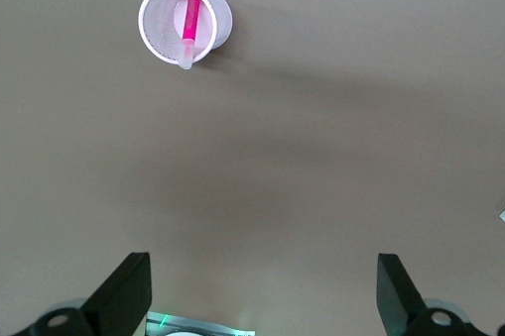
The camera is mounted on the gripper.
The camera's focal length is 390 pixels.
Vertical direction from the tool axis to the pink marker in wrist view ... up
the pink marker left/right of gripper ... left
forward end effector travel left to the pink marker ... 29.5 centimetres
